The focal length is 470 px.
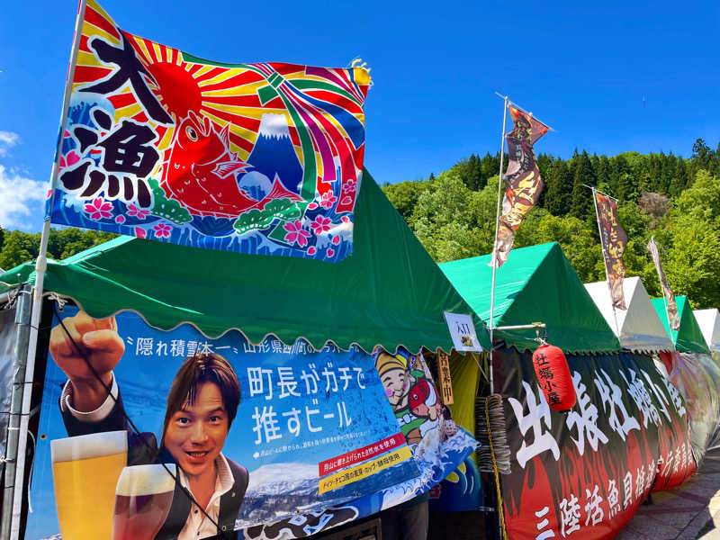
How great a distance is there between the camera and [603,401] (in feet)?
23.0

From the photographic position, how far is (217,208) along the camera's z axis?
2.89 meters

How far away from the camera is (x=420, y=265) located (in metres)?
4.81

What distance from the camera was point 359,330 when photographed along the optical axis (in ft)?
12.4

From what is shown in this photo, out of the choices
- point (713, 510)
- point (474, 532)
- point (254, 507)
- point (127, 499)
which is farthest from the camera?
point (713, 510)

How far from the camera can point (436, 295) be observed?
15.9ft

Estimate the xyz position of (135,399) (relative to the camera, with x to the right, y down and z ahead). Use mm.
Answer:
(-1208, 695, 2543)

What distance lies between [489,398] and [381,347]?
1.86 m

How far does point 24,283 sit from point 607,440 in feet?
23.5

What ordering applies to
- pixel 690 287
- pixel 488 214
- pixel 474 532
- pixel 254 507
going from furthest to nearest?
1. pixel 488 214
2. pixel 690 287
3. pixel 474 532
4. pixel 254 507

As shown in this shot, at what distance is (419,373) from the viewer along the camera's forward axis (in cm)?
435

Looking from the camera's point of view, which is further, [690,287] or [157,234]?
[690,287]

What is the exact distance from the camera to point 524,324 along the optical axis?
19.3ft

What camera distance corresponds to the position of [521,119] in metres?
5.95

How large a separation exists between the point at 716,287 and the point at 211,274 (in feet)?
101

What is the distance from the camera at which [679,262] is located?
26.9 metres

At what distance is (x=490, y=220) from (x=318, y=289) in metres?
32.9

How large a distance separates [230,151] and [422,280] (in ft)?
7.93

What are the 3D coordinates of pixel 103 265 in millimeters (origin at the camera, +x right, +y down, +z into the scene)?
(-1433, -28, 2635)

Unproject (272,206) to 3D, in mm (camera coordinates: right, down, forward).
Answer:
(-584, -423, 3146)

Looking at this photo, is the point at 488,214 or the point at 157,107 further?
the point at 488,214

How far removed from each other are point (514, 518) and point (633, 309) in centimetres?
593

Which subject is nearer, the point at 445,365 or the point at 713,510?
the point at 445,365
